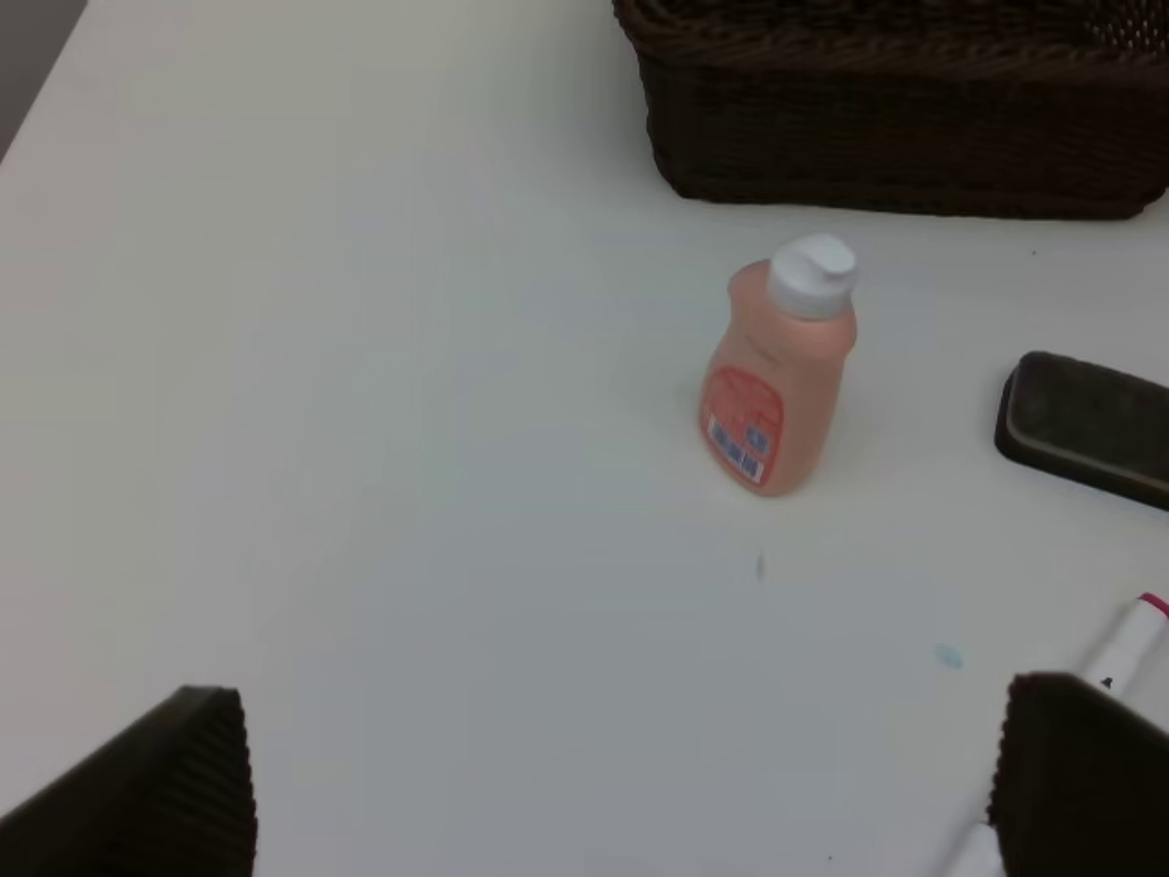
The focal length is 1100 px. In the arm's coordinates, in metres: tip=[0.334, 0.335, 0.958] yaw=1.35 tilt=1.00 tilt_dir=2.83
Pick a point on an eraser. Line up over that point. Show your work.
Eraser: at (1087, 426)
Going straight down, the gripper lands: below the image
Error right in the image ≈ 0.221 m
Error up in the image ≈ 0.205 m
Image right, in the arm's axes = (cos(yaw), sin(yaw)) = (cos(1.35), sin(1.35)) = (0.219, 0.976)
Image up, in the arm's axes = (-sin(yaw), cos(yaw)) = (-0.976, 0.219)
Move = error right * image right + error up * image up = 0.221 * (0.219, 0.976) + 0.205 * (-0.976, 0.219) = (-0.152, 0.261) m
Goal = tip + move = (0.334, 0.335) + (-0.152, 0.261) = (0.182, 0.596) m
Distance to move = sqrt((-0.152)^2 + 0.261^2) = 0.302 m
Lined up before moving (within 0.02 m)? 0.302 >= 0.02, so no
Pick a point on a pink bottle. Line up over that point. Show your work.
Pink bottle: at (777, 375)
Going straight down, the gripper lands: below the image
Error right in the image ≈ 0.082 m
Error up in the image ≈ 0.180 m
Image right, in the arm's axes = (cos(yaw), sin(yaw)) = (cos(1.35), sin(1.35)) = (0.219, 0.976)
Image up, in the arm's axes = (-sin(yaw), cos(yaw)) = (-0.976, 0.219)
Move = error right * image right + error up * image up = 0.082 * (0.219, 0.976) + 0.180 * (-0.976, 0.219) = (-0.158, 0.119) m
Goal = tip + move = (0.334, 0.335) + (-0.158, 0.119) = (0.176, 0.454) m
Distance to move = sqrt((-0.158)^2 + 0.119^2) = 0.198 m
Lined up before moving (within 0.02 m)? 0.198 >= 0.02, so no
